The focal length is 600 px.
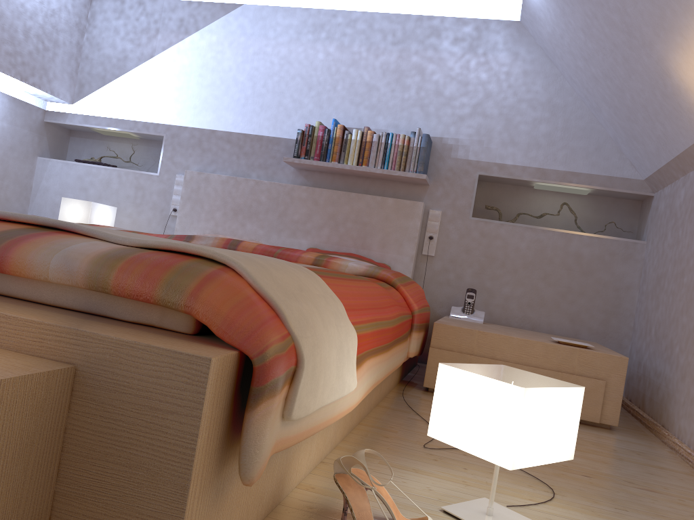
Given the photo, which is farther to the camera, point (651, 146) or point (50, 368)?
point (651, 146)

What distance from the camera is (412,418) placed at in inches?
87.7

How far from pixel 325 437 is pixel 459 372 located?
448mm

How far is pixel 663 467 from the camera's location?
212 cm

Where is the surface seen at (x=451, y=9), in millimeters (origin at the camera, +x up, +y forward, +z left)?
(1599, 3838, -664)

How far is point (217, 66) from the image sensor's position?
4196mm

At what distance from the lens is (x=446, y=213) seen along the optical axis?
12.4 ft

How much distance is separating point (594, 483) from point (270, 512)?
1081mm

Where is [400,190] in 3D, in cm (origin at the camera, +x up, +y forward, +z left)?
(45, 385, -35)

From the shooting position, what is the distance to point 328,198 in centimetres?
385

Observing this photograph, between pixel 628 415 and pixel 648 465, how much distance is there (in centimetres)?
107

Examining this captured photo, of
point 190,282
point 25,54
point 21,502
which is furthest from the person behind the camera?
point 25,54

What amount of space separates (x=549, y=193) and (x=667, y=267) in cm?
107

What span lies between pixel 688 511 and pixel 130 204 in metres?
3.79

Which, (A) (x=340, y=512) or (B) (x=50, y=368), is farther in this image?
(A) (x=340, y=512)

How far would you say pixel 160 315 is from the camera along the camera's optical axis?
1.00 meters

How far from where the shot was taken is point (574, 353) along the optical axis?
2.68 metres

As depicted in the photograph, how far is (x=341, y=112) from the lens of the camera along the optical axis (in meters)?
3.97

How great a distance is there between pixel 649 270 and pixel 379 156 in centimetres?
168

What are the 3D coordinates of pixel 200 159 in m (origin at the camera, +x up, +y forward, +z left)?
(0.70, 4.19, 1.02)

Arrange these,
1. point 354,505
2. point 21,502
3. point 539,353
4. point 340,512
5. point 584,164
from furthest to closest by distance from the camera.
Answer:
point 584,164 → point 539,353 → point 340,512 → point 354,505 → point 21,502

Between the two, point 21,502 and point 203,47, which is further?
point 203,47

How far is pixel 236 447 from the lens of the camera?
97 centimetres
